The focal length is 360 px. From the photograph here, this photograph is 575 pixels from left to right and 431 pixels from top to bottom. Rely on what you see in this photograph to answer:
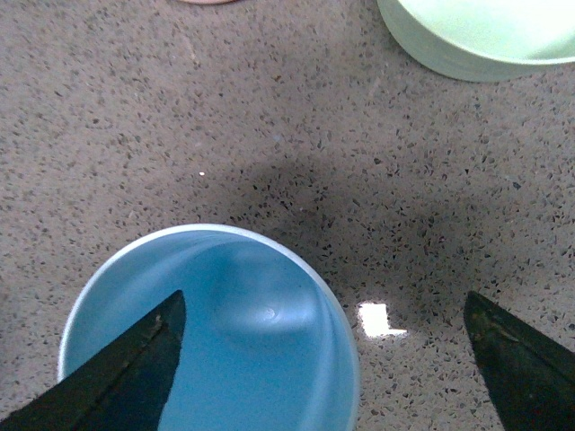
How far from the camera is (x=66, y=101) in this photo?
6.95 inches

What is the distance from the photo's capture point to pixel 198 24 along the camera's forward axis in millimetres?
172

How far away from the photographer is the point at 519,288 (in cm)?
15.9

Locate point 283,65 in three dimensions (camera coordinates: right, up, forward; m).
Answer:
(-0.002, 0.073, 0.168)

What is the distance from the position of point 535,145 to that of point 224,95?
0.144 m

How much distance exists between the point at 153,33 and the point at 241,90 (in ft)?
0.173

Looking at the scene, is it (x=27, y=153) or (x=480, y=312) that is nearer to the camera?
(x=480, y=312)

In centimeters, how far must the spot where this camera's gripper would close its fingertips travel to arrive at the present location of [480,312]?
4.3

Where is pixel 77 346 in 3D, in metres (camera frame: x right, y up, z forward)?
(-0.054, -0.033, 0.092)

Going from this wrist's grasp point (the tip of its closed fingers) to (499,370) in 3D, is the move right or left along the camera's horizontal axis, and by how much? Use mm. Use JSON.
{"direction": "right", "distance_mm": 43}

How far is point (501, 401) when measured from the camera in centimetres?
8.5

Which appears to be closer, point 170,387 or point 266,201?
point 170,387

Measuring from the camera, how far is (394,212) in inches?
6.43

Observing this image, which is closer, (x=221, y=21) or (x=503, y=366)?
(x=503, y=366)

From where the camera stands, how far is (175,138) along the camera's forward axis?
172 mm

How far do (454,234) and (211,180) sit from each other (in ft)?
0.376

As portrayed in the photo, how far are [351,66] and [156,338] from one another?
0.468ft

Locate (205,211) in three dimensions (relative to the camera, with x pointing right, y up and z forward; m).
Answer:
(-0.039, 0.004, 0.170)

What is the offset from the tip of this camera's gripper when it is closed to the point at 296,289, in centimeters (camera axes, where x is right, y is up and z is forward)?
(-0.4, -0.9, 6.3)

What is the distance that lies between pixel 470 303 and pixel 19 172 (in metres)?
0.207

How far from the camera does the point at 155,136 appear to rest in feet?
0.566

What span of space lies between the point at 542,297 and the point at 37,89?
26.0 cm

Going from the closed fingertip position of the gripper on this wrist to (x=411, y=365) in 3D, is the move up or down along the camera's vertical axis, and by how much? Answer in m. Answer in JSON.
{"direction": "down", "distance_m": 0.044}

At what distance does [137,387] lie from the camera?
74 millimetres

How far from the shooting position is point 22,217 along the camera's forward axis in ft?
0.583
